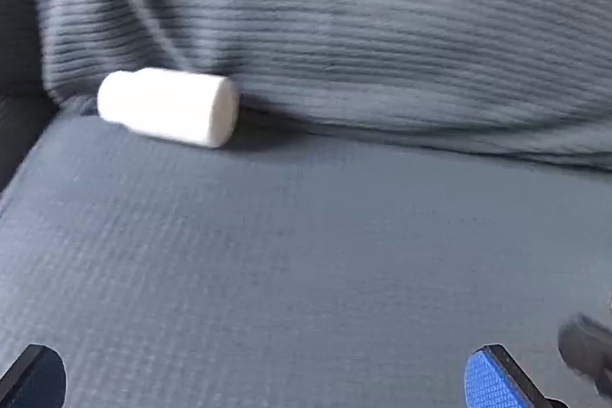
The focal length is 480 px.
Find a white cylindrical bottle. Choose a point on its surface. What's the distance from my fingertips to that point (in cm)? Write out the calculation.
Where the fingertips would meet: at (265, 331), depth ≈ 13.1 cm
White cylindrical bottle: at (182, 106), depth ≈ 27.0 cm
Ahead = object depth - fingertip depth = 27.0 - 13.1 = 13.9 cm
Right of the fingertips ≈ -4.8 cm
Down from the fingertips ≈ -9.3 cm
Straight-line distance = √(ahead² + right² + down²) = √(13.9² + (-4.8)² + (-9.3)²) = 17.4 cm
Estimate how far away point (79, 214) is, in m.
0.24
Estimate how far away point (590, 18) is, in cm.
23.0
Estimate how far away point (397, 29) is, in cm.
25.7
